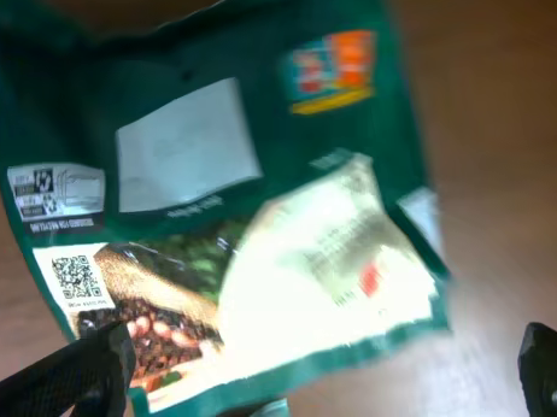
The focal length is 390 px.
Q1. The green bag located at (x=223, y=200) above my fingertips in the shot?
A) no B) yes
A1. B)

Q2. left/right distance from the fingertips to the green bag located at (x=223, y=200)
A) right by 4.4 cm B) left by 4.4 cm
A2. B)

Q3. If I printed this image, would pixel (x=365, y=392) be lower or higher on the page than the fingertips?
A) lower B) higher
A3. A)

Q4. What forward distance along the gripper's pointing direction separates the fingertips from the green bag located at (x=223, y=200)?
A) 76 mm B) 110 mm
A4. A)

